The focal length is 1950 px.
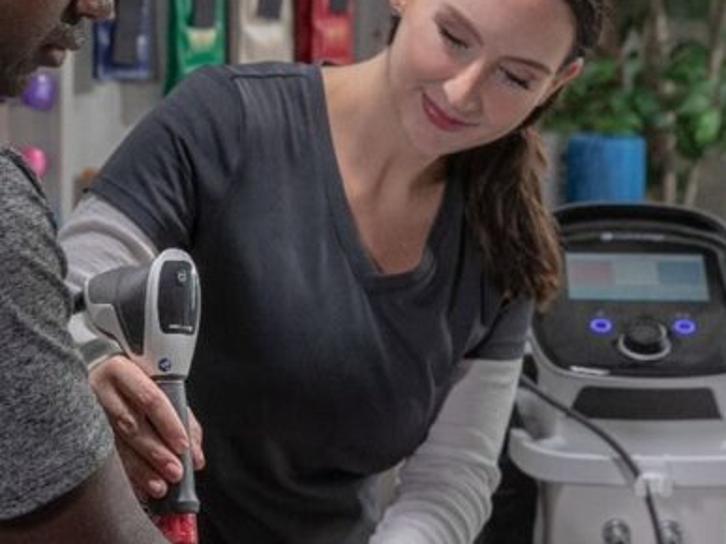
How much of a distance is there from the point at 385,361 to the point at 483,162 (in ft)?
0.70

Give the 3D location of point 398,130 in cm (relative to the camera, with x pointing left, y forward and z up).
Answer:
(-3, 173, 13)

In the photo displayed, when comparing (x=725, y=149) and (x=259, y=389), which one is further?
(x=725, y=149)

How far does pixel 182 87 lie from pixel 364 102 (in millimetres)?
164

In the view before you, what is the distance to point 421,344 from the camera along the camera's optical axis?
172cm

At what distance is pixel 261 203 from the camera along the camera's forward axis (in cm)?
171

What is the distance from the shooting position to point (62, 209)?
8.67 ft

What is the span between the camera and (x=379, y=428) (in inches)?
68.2

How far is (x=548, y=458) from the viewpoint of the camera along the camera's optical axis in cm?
228

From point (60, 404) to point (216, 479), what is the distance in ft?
2.64

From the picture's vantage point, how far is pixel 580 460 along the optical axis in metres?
2.27

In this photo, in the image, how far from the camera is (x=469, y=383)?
1814mm

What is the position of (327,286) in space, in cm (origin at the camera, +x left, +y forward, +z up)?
(3, 170, -1)

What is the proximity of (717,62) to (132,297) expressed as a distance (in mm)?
2684

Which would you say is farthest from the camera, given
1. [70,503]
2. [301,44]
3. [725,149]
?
[725,149]

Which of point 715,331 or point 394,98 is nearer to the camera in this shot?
point 394,98

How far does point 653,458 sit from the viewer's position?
2282 mm

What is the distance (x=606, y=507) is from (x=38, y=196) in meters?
1.44

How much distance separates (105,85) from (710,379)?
3.47 feet

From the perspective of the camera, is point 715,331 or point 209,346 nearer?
point 209,346

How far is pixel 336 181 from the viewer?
5.65 ft

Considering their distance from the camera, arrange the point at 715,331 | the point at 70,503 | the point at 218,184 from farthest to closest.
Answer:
the point at 715,331 → the point at 218,184 → the point at 70,503

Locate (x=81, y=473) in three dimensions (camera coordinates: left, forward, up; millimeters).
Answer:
(140, 965, -100)
